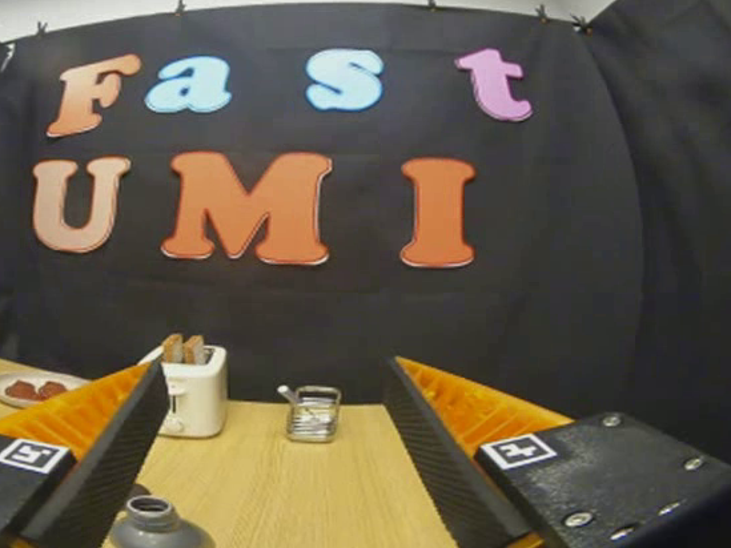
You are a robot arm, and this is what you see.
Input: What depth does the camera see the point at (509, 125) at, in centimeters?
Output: 96.5 cm
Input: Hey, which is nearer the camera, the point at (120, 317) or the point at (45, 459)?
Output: the point at (45, 459)
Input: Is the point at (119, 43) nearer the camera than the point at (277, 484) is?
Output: nope
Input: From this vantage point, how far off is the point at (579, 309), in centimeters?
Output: 98.4 cm
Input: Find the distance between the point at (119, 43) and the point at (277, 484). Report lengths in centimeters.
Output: 121.7 cm
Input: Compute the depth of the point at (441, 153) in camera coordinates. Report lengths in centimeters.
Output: 95.4 cm
